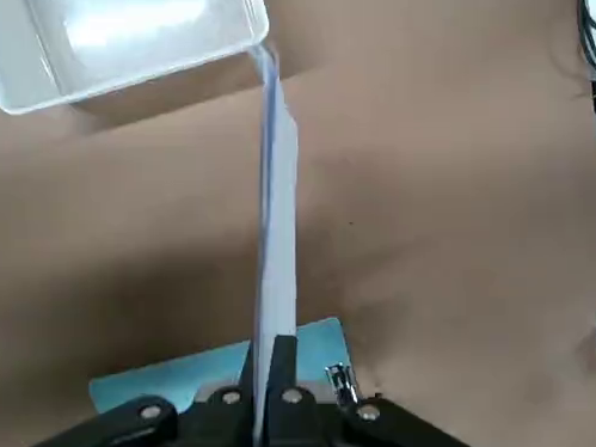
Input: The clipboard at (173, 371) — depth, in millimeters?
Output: 565
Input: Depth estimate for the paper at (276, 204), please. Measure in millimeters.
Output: 149
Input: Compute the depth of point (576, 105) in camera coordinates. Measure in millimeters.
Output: 510
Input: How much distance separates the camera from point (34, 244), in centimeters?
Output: 52.1
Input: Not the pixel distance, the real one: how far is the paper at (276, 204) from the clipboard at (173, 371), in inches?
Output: 18.8
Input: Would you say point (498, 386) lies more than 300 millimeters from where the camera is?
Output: yes
